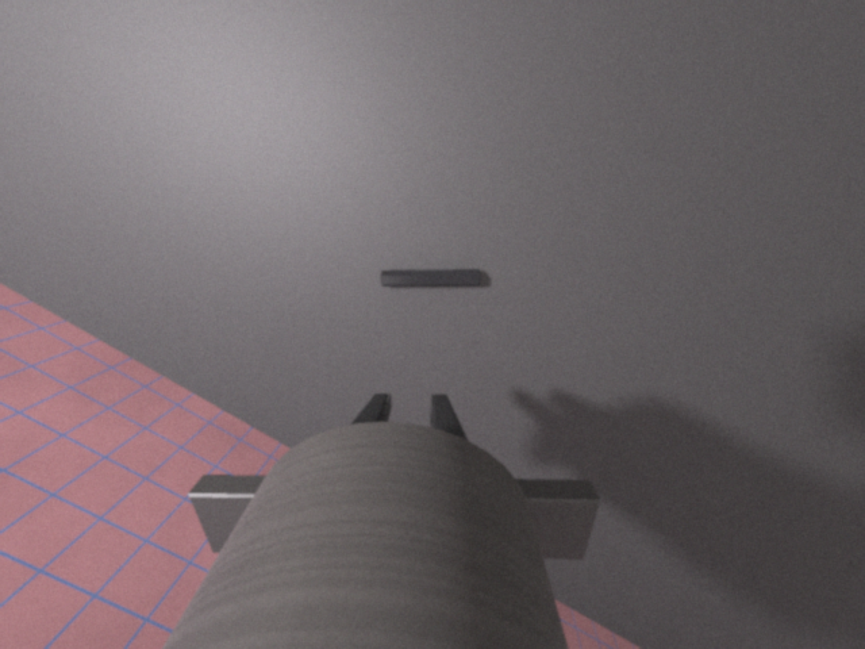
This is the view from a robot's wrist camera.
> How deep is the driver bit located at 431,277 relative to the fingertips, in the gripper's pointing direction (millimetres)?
63 millimetres along the approach axis.
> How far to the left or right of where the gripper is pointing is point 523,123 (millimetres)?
Just about 47 millimetres to the right.
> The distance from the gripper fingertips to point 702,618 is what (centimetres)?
Distance is 33.0 centimetres.
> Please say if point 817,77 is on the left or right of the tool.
It's right for point 817,77.
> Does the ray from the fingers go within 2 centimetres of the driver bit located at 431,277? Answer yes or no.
No
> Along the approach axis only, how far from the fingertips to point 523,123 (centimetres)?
Point 523,123: 6.8 centimetres.
